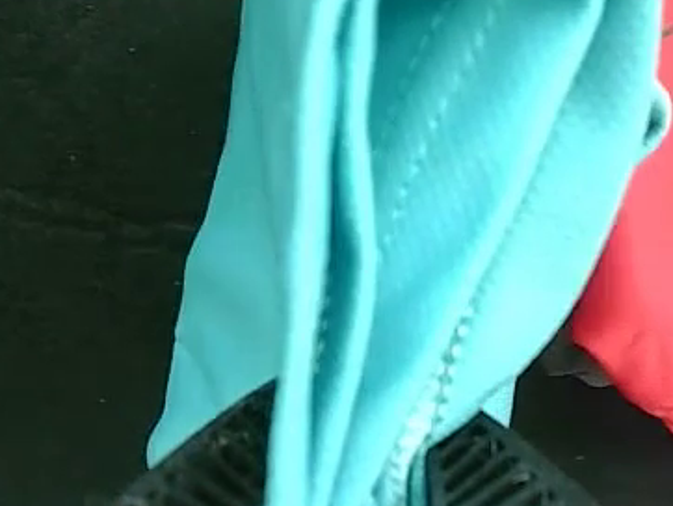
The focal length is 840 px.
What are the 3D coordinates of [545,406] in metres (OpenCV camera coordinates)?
(0.067, 0.050, 0.264)

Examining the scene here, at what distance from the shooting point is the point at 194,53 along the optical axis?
25.1 cm

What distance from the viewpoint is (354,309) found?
0.109m

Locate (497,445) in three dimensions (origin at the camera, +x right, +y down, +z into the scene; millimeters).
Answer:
(21, 26, 110)

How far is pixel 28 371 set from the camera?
265mm

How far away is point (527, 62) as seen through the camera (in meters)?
0.113

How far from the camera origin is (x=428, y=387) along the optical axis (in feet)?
0.378

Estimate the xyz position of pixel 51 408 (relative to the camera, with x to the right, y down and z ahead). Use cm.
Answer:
(-8.7, 4.8, 26.6)

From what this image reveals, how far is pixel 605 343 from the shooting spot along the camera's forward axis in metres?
0.205

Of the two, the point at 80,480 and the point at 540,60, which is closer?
the point at 540,60

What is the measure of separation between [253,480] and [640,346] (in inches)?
5.02

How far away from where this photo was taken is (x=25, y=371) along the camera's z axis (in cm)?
26.5

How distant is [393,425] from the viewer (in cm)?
11.1

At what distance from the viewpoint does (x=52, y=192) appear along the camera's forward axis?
0.257 m

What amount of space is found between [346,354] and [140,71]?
0.553ft

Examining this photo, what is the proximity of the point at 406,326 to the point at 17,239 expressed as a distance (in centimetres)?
17.9

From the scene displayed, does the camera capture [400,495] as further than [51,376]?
No

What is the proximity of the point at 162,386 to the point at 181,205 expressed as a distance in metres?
0.056

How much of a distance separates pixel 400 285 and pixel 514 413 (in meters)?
0.164

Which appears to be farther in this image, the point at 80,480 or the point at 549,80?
the point at 80,480

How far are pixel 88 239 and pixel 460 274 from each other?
17.1 cm
